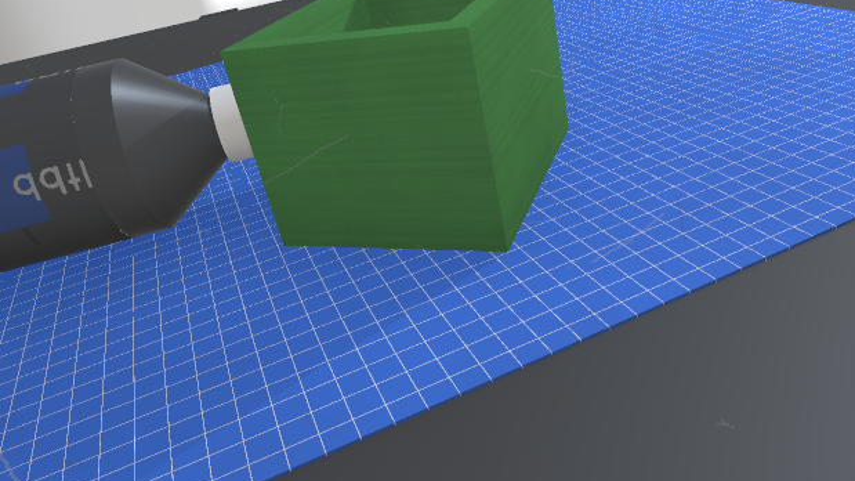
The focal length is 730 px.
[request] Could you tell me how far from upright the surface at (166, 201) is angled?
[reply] ~24 degrees
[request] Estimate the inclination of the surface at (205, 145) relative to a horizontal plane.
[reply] ~86 degrees
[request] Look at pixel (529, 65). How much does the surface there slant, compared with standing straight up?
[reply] ~0 degrees
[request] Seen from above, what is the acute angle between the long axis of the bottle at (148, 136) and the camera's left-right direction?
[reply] ~11 degrees
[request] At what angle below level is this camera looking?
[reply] ~29 degrees
